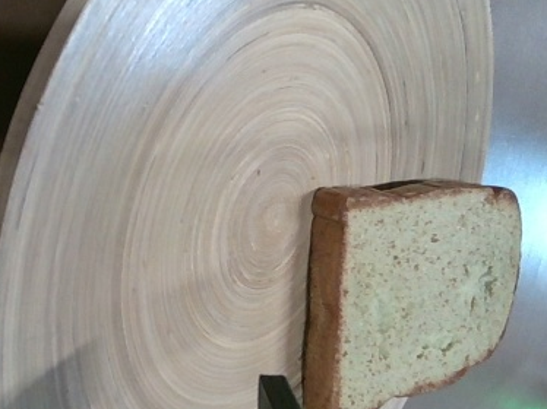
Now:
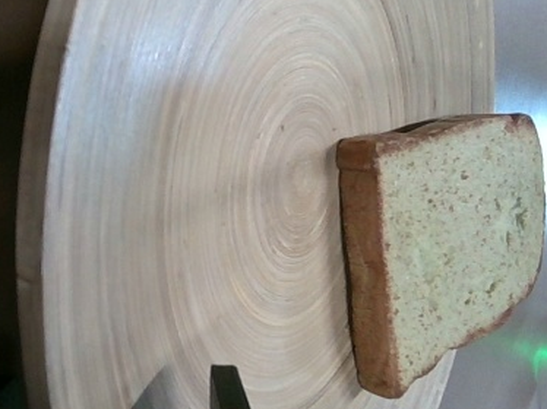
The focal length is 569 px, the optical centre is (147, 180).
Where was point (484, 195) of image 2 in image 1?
[453, 259]
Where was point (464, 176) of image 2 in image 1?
[434, 239]
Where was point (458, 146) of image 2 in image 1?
[432, 211]
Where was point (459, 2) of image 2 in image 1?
[460, 75]
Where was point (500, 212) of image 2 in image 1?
[468, 277]
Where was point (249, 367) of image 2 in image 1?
[193, 380]
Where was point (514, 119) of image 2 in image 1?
[495, 192]
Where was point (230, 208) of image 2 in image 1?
[194, 237]
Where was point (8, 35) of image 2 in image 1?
[13, 69]
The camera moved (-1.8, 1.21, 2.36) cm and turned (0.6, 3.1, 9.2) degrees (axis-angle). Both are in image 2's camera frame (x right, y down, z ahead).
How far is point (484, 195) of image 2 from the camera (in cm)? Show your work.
Same point in image 1: (453, 259)
Lens distortion: small
Corrected for the turn = (453, 259) rotated by (-0.6, -3.1, -9.2) degrees = (424, 217)
Parallax in x = 424 - 484 = -60 px
Pixels from centre = 424 - 147 = 277 px
Depth = (focal length * move right - pixels from centre * move ahead) / parallax = (569 * (-1.8) - 277 * 2.36) / (-60) = (-1024.2 - 653.72) / (-60) = -1677.92 / (-60) = 28.0 cm
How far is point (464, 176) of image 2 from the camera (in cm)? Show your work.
Same point in image 1: (434, 239)
Lens distortion: small
Corrected for the turn = (434, 239) rotated by (-0.6, -3.1, -9.2) degrees = (403, 200)
Parallax in x = 403 - 464 = -61 px
Pixels from centre = 403 - 147 = 256 px
Depth = (focal length * move right - pixels from centre * move ahead) / parallax = (569 * (-1.8) - 256 * 2.36) / (-61) = (-1024.2 - 604.16) / (-61) = -1628.36 / (-61) = 26.7 cm
